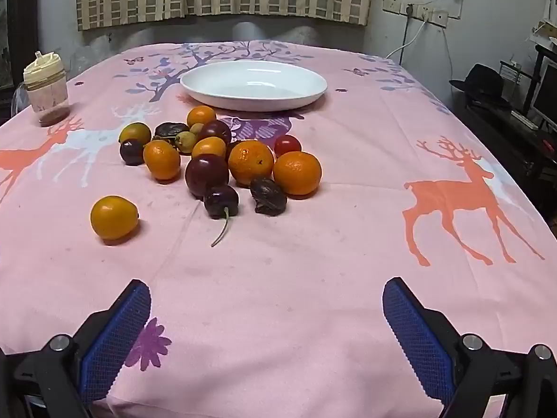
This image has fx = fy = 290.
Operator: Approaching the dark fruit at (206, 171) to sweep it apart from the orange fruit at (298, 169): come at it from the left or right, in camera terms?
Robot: right
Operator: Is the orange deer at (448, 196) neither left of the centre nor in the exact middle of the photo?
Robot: yes
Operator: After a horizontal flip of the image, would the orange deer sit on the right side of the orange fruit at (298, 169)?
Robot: no
